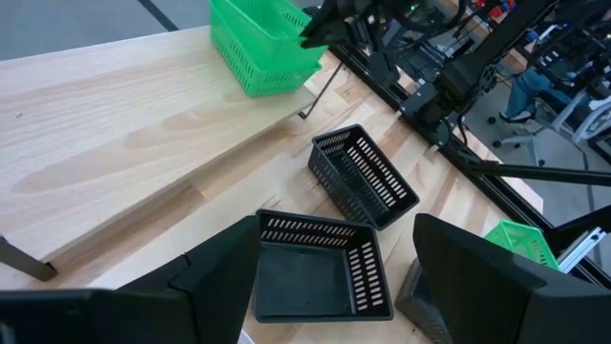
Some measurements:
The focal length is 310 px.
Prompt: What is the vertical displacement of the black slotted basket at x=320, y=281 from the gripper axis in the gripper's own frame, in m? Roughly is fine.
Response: 0.20 down

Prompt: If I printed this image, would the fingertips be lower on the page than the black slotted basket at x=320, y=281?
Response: no

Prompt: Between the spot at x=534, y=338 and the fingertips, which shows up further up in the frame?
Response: the fingertips

